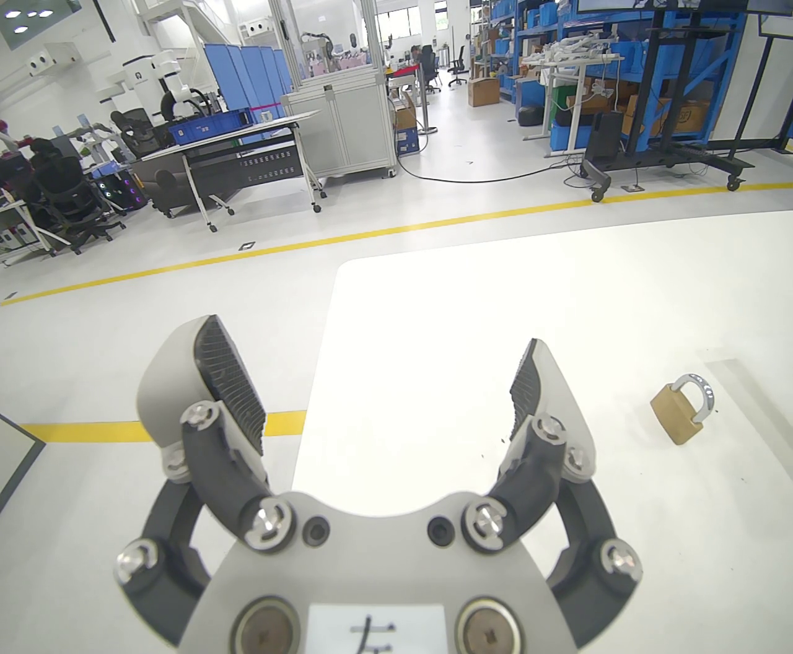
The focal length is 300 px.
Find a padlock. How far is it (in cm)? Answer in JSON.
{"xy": [681, 421], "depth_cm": 23.9}
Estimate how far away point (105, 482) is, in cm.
110.4
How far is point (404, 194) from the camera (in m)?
2.604
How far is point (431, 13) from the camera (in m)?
5.137
